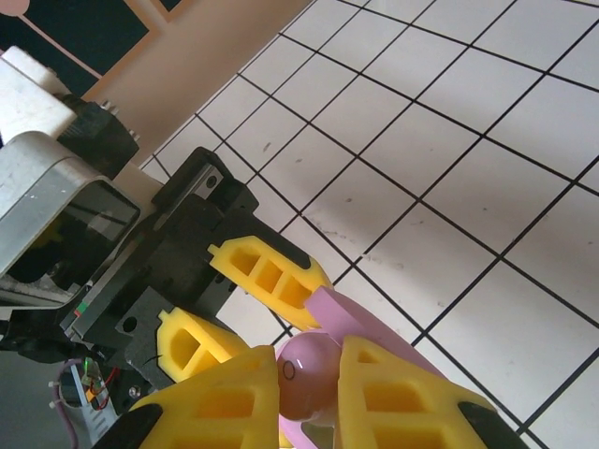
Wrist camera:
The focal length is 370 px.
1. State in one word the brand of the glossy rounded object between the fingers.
Unknown; the photo doesn't show it.
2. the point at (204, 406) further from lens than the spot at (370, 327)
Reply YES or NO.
NO
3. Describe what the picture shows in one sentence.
Yellow robot gripper fingers hold a pinkish-purple object above a white tiled surface with dark grid lines, with another gripper also touching the object.
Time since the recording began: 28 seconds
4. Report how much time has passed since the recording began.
28 seconds.
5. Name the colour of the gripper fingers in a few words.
Bright yellow.
